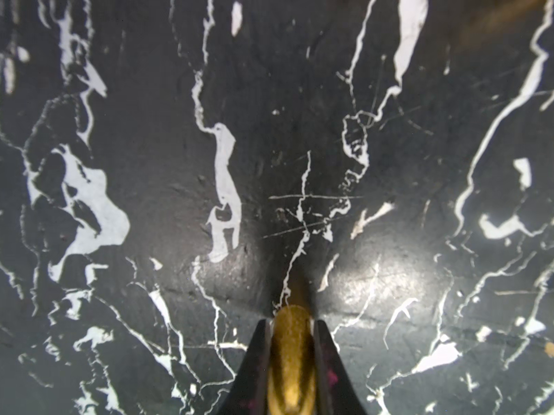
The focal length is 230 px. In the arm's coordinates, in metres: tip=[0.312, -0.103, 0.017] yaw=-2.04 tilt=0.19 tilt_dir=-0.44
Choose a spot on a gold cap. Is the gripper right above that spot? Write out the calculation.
Gold cap: at (291, 352)
Going straight down, the gripper lands at: (296, 333)
Offset right in the image: about -0.002 m
Offset up in the image: about 0.007 m (as if seen from straight overhead; perspective puts the point's pixel below the landing spot)
Image right, in the arm's axes = (cos(yaw), sin(yaw)) = (cos(-2.04), sin(-2.04)) = (-0.452, -0.892)
Image up, in the arm's axes = (-sin(yaw), cos(yaw)) = (0.892, -0.452)
Move = offset right * image right + offset up * image up = -0.002 * (-0.452, -0.892) + 0.007 * (0.892, -0.452) = (0.007, -0.001) m
Goal = tip + move = (0.312, -0.103) + (0.007, -0.001) = (0.319, -0.104) m
Length of the move = sqrt(0.007^2 + (-0.001)^2) = 0.007 m
Lined up (within 0.02 m)? 0.007 < 0.02, so yes
